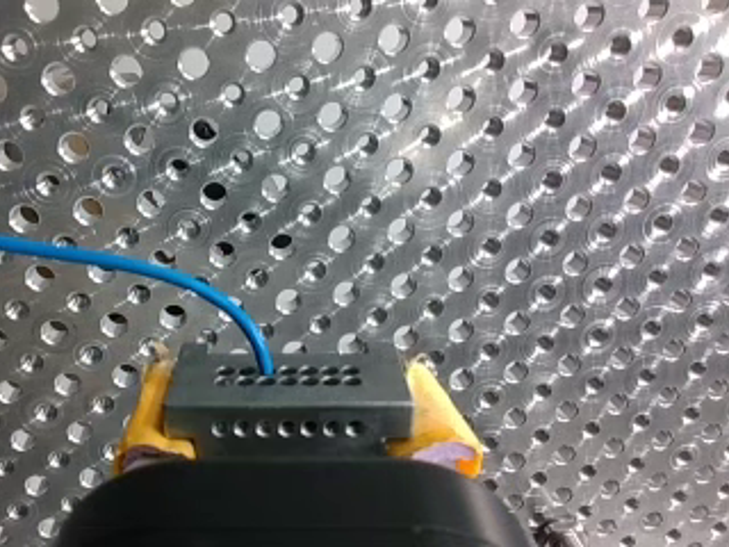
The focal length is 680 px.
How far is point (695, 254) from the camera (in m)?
0.242
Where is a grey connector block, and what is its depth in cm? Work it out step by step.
Position in the image: (317, 411)
Edges: (167, 401), (411, 401)
Apparent span = 411 - 167 = 244 px
Actual span ≈ 4.0 cm
Distance = focal length × actual span / apparent span = 680 × 4.0 / 244 = 11.1 cm
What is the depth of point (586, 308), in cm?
24.6
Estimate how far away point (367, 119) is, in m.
0.214
